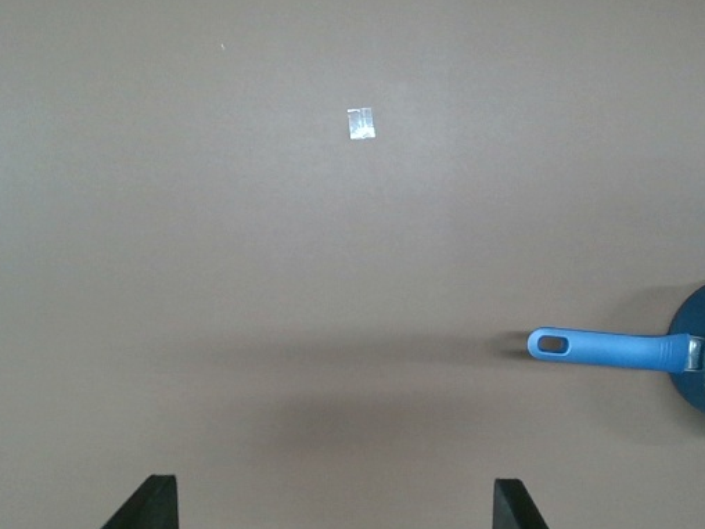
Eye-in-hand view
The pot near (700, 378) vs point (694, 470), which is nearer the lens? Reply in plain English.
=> The nearer one is the pot near (700, 378).
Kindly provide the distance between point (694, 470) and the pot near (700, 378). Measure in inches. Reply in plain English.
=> I'd say 6.0 in.
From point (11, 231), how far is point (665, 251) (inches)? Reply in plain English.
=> approx 27.4 in
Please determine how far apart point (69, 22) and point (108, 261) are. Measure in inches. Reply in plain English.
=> It's about 9.6 in.
